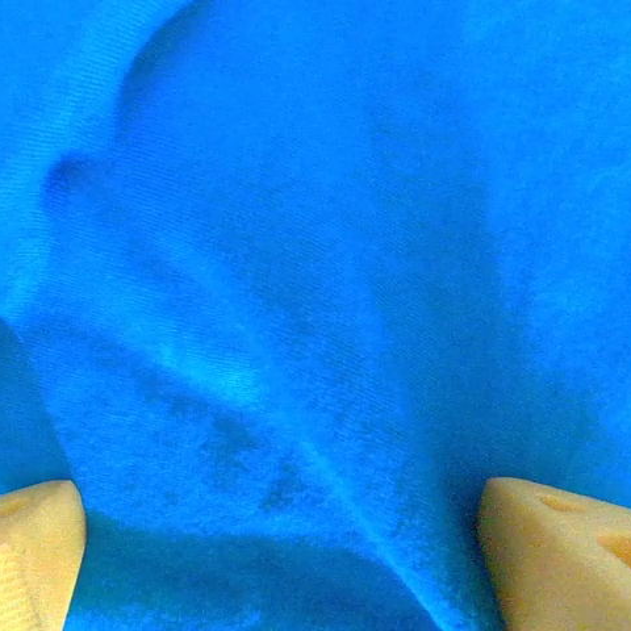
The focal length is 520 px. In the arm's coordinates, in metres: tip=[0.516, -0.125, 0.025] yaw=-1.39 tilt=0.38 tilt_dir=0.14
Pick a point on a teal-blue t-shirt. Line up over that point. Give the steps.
Teal-blue t-shirt: pixel (284, 263)
Where the gripper would land: (280, 507)
Gap right in the picture ≈ 0.002 m
Gap up in the picture ≈ 0.043 m
Picture right, in the arm's axes = (cos(yaw), sin(yaw)) = (cos(-1.39), sin(-1.39)) = (0.180, -0.984)
Picture up, in the arm's axes = (-sin(yaw), cos(yaw)) = (0.984, 0.180)
Move = gap right × picture right + gap up × picture up = 0.002 × (0.180, -0.984) + 0.043 × (0.984, 0.180) = (0.043, 0.006) m
Goal = tip + move = (0.516, -0.125) + (0.043, 0.006) = (0.559, -0.119) m
Length of the move = √(0.043² + 0.006²) = 0.043 m
Lined up to begin with (within 0.02 m)? 0.043 ≥ 0.02, so no
